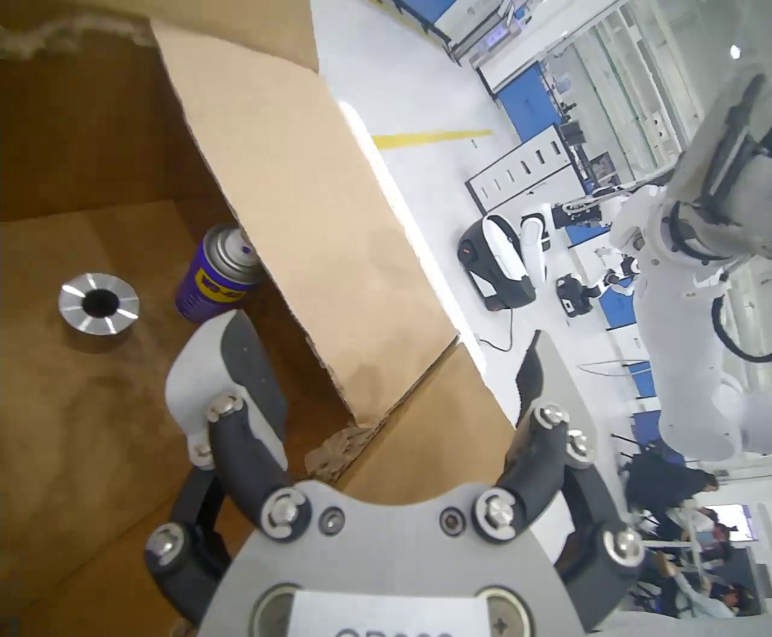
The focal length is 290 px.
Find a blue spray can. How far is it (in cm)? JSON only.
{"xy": [221, 274], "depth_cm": 17.6}
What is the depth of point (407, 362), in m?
0.193
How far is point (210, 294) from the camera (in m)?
0.194
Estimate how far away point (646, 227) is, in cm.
23.8
